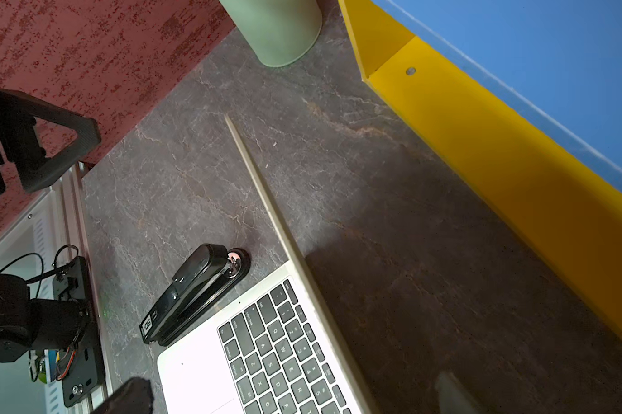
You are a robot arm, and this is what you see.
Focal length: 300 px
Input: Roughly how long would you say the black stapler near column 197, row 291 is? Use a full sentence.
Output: The length of the black stapler near column 197, row 291 is about 14.7 cm.
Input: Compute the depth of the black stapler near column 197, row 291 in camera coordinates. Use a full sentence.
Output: Along the camera's viewing axis, the black stapler near column 197, row 291 is 34.3 cm out.
